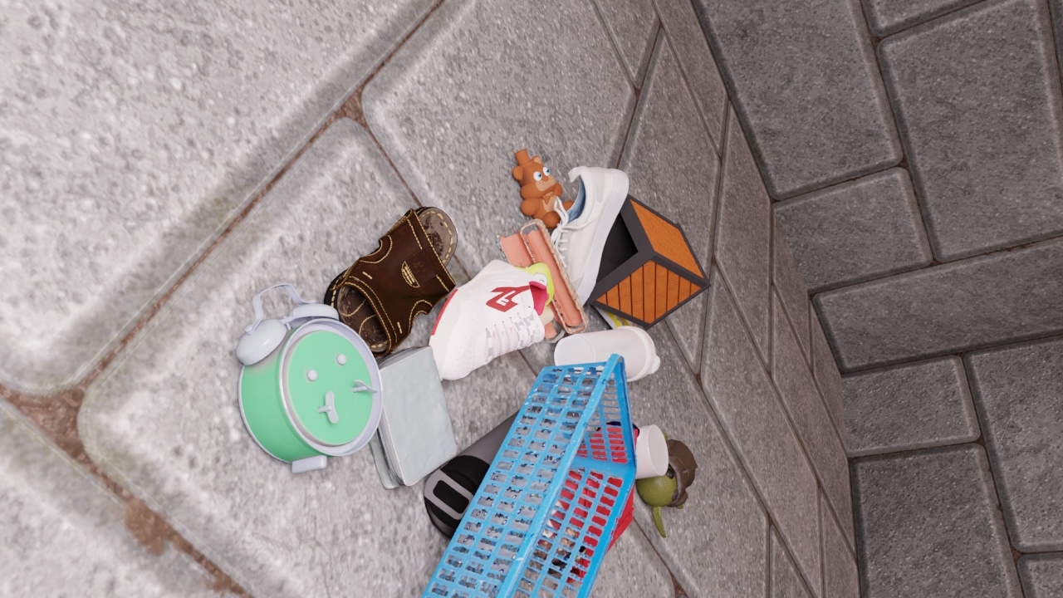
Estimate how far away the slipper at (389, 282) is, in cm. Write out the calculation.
Edge pixels: (341, 321), (450, 217)
True size parallel to the image plane ≈ 16.5 cm
Apparent size = √((450 − 341)² + (321 − 217)²) = 151 px
Focal length ≈ 760 px
Depth = focal length × true size ÷ apparent size = 760 × 16.5 ÷ 151 = 83.0 cm
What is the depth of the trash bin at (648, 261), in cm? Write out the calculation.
Edge pixels: (672, 222), (632, 321)
True size parallel to the image plane ≈ 17.9 cm
Apparent size = √((672 − 632)² + (321 − 222)²) = 107 px
Depth = focal length × true size ÷ apparent size = 760 × 17.9 ÷ 107 = 127.1 cm
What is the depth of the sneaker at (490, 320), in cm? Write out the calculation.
Edge pixels: (429, 341), (551, 284)
True size parallel to the image plane ≈ 16.3 cm
Apparent size = √((551 − 429)² + (341 − 284)²) = 135 px
Depth = focal length × true size ÷ apparent size = 760 × 16.3 ÷ 135 = 91.8 cm
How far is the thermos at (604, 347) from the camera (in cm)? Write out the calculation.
Edge pixels: (555, 364), (655, 348)
True size parallel to the image plane ≈ 16.4 cm
Apparent size = √((655 − 555)² + (364 − 348)²) = 101 px
Depth = focal length × true size ÷ apparent size = 760 × 16.4 ÷ 101 = 123.4 cm
